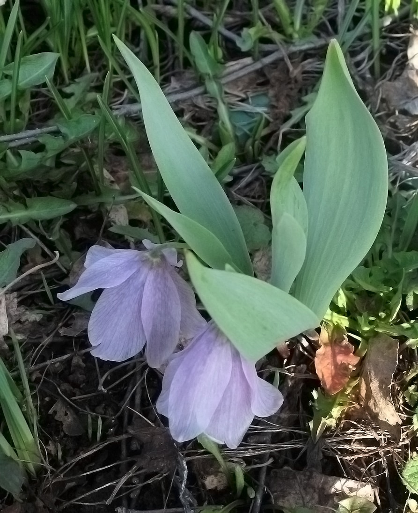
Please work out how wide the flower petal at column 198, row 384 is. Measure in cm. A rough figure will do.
2 cm
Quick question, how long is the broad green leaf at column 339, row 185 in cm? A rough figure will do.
8 cm
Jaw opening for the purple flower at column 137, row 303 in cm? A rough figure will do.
4 cm
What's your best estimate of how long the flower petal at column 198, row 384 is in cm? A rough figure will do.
3 cm
